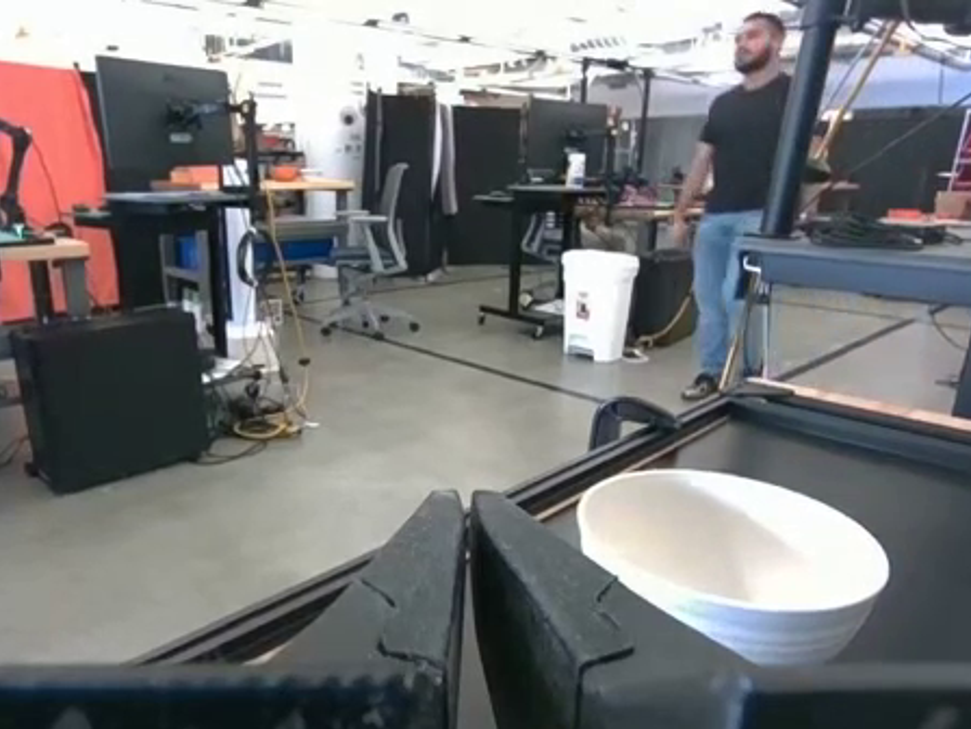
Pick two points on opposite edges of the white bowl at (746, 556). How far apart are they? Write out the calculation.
Physical span ≈ 14.6 cm
Edges: (608, 479), (860, 624)
Span in the image = √((860 − 608)² + (624 − 479)²) = 291 px
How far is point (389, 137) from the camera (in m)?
5.23
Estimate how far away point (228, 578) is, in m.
1.95
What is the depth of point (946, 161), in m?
3.98
